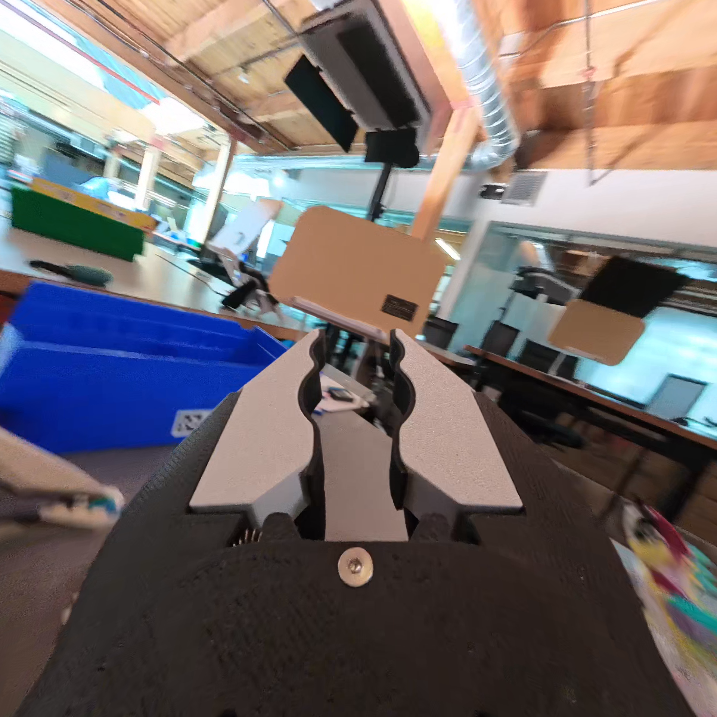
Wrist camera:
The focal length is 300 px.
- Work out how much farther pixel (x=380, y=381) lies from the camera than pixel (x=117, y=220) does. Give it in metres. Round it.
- The range offset of pixel (x=380, y=381) beyond pixel (x=117, y=220) is 1.4 m.
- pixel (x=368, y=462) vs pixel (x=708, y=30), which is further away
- Given pixel (x=368, y=462) and pixel (x=708, y=30), the farther one from the lens is pixel (x=708, y=30).
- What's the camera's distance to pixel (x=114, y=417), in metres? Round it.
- The depth of pixel (x=114, y=417) is 0.3 m.
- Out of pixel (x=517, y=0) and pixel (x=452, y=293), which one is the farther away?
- Of pixel (x=517, y=0) and pixel (x=452, y=293), the camera is farther from pixel (x=452, y=293).
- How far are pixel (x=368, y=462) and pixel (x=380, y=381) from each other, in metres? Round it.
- The direct distance between pixel (x=368, y=462) and pixel (x=380, y=381) works out to 1.8 m.
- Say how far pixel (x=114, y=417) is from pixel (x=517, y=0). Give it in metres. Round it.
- A string stretched from pixel (x=114, y=417) to pixel (x=517, y=0) would measure 3.8 m.
